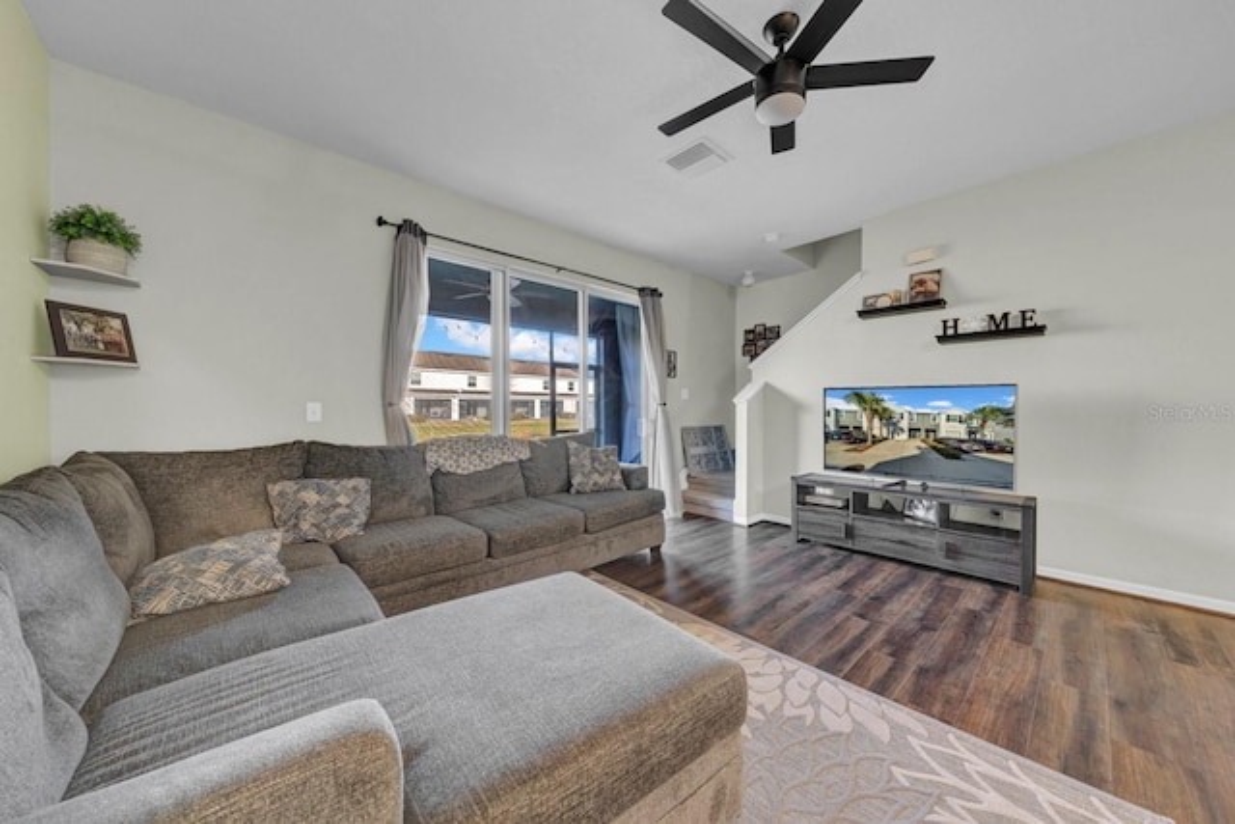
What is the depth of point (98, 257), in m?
2.033
